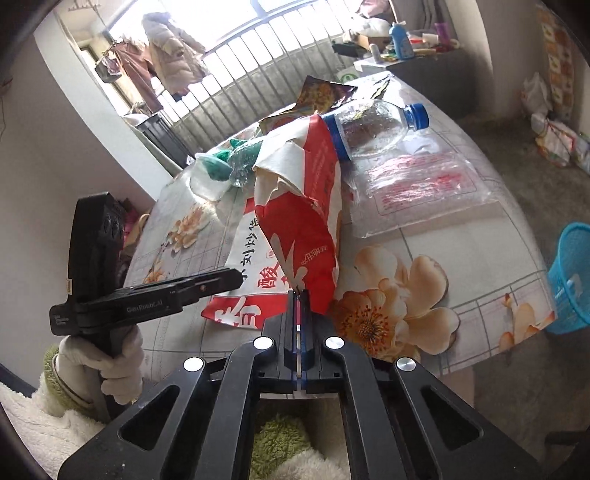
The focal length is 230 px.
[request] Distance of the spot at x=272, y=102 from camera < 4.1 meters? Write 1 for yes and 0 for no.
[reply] 1
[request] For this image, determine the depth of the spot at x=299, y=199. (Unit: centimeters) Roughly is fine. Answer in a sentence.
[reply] The spot at x=299, y=199 has a depth from the camera of 10 centimeters.
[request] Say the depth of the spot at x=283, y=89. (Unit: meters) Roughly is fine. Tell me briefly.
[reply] The spot at x=283, y=89 is at a depth of 1.91 meters.
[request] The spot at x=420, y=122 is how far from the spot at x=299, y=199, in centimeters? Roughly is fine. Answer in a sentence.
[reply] A straight line from the spot at x=299, y=199 to the spot at x=420, y=122 would be 19 centimeters long.
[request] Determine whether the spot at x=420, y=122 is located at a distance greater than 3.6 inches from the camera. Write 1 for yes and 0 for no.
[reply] 1
